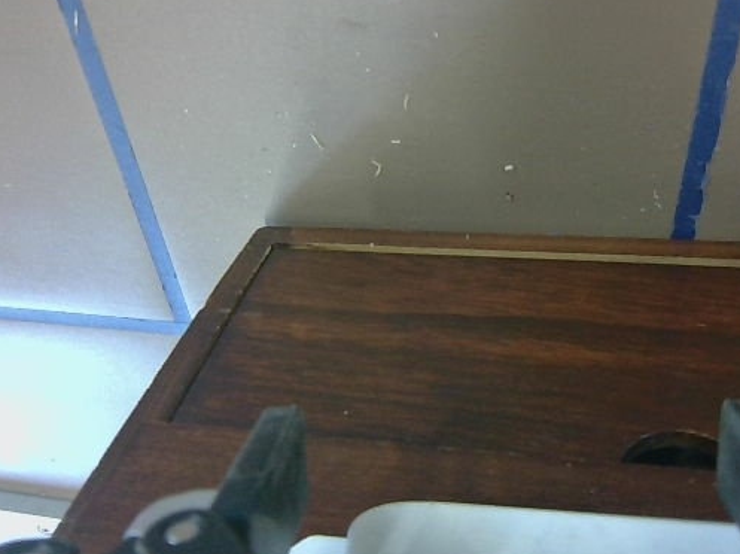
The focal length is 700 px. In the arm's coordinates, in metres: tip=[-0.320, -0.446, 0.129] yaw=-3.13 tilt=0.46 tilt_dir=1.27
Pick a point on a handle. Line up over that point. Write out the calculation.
Handle: pixel (569, 547)
Spot straight below the gripper: (549, 133)
Error right in the picture ~ 0.017 m
Error up in the picture ~ -0.039 m
Picture right, in the arm's axes = (cos(yaw), sin(yaw)) = (cos(-3.13), sin(-3.13)) = (-1.000, -0.012)
Picture up, in the arm's axes = (-sin(yaw), cos(yaw)) = (0.012, -1.000)
Move = error right * picture right + error up * picture up = 0.017 * (-1.000, -0.012) + (-0.039) * (0.012, -1.000) = (-0.017, 0.039) m
New position = tip + move = (-0.320, -0.446) + (-0.017, 0.039) = (-0.337, -0.407) m
Length of the move = sqrt((-0.017)**2 + 0.039**2) = 0.043 m
Lined up before the move (within 0.02 m)? 0.043 >= 0.02, so no
